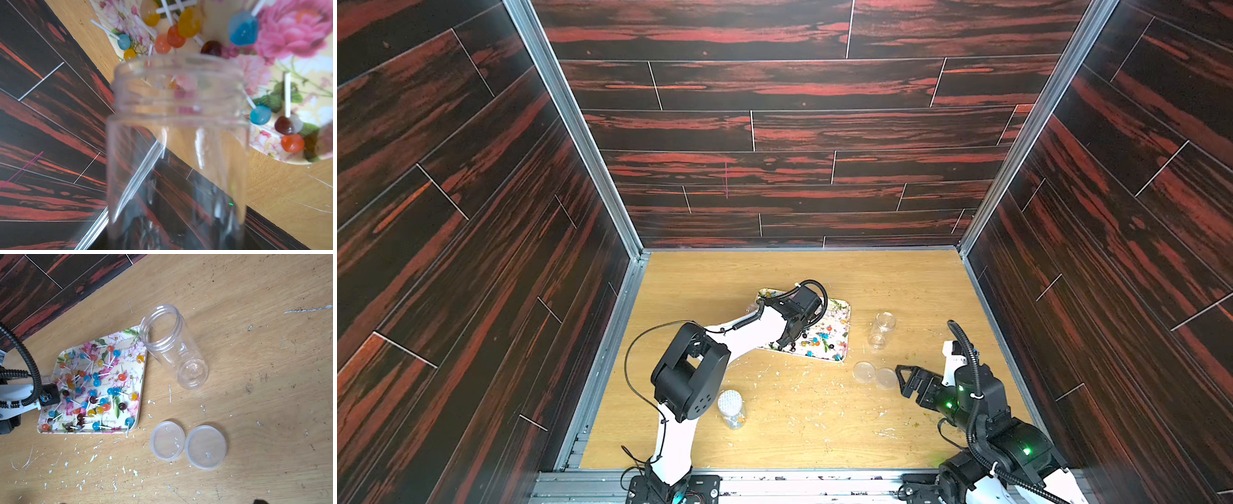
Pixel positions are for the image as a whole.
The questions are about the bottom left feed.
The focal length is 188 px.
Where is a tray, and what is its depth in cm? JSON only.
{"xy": [138, 401], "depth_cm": 32.5}
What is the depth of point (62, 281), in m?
0.56
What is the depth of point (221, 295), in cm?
33.0
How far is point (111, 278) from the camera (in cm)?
56.4
